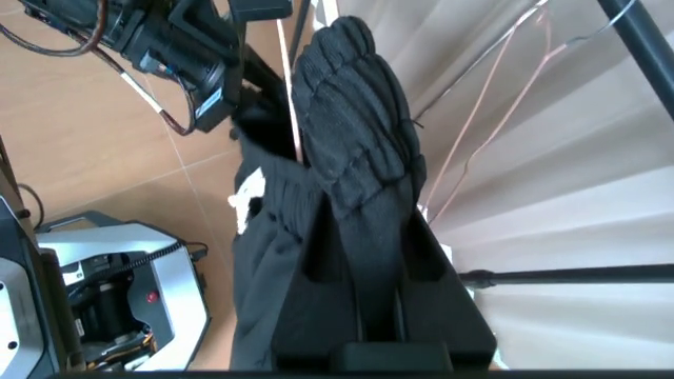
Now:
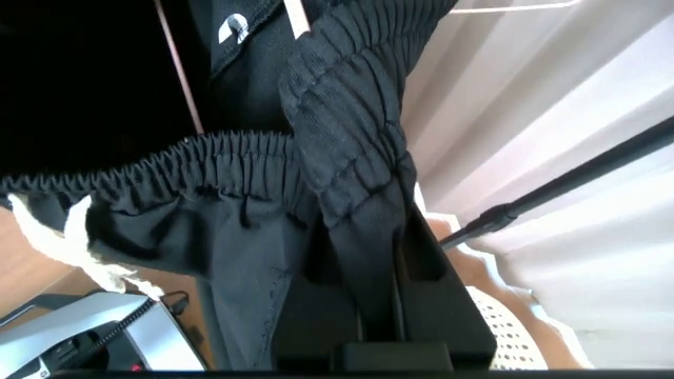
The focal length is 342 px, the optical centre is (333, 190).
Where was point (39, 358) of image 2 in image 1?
[79, 262]
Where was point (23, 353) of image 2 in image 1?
[69, 254]
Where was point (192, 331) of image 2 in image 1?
[201, 277]
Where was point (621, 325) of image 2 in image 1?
out of view
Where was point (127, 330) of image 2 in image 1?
[153, 262]
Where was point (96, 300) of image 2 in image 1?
[133, 229]
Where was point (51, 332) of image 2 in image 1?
[92, 244]
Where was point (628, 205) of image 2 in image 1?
[596, 294]
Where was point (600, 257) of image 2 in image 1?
[560, 327]
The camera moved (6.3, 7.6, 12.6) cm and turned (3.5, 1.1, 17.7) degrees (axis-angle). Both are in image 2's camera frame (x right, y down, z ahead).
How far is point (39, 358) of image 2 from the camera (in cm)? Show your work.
Same point in image 1: (79, 262)
Lens distortion: small
Corrected for the turn = (79, 262) rotated by (-3.5, -1.1, -17.7) degrees = (102, 363)
Shift in x = 102 - 39 = 63 px
Pixels from centre = 102 - 333 = -231 px
Depth = (focal length · move right - pixels from centre · move ahead) / shift = (342 · 6.3 - (-231) · 12.6) / 63 = (2154.6 - (-2910.6)) / 63 = 5065.2 / 63 = 80.4 cm
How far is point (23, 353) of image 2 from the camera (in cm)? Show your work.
Same point in image 1: (69, 254)
Lens distortion: small
Corrected for the turn = (69, 254) rotated by (-3.5, -1.1, -17.7) degrees = (89, 358)
Shift in x = 89 - 23 = 66 px
Pixels from centre = 89 - 333 = -244 px
Depth = (focal length · move right - pixels from centre · move ahead) / shift = (342 · 6.3 - (-244) · 12.6) / 66 = (2154.6 - (-3074.4)) / 66 = 5229 / 66 = 79.2 cm
